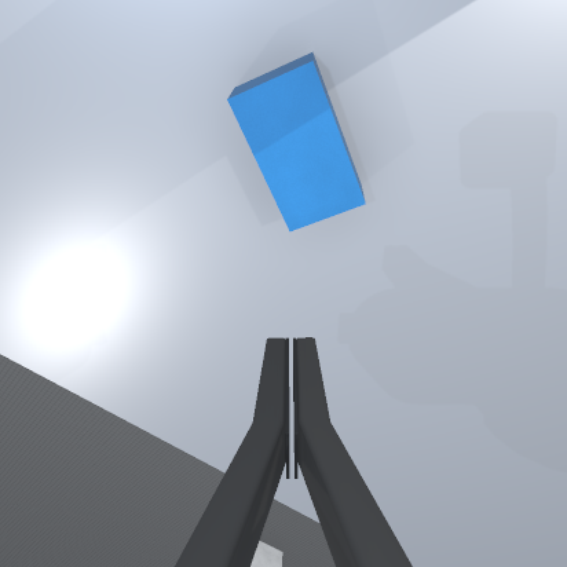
depth reading for the block at pixel [297, 142]: 9.3 in
d(the block at pixel [297, 142], pixel [452, 98]): 3.3 in
pixel [359, 350] compared to pixel [383, 164], nearer: pixel [383, 164]
